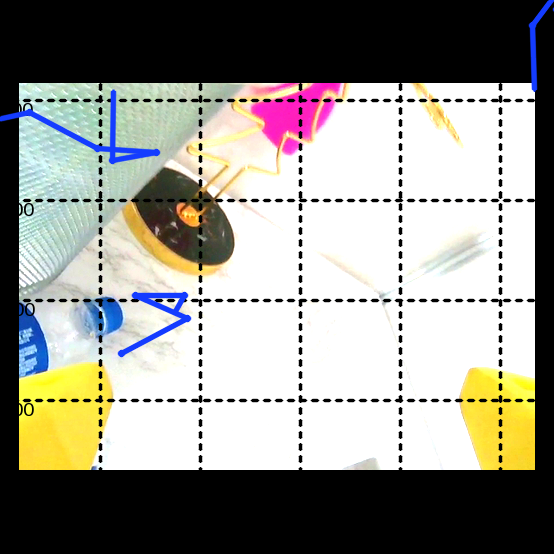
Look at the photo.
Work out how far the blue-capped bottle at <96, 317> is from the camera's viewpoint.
26.9 centimeters.
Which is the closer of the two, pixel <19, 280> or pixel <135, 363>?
Pixel <19, 280>.
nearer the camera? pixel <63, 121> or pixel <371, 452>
Pixel <63, 121>.
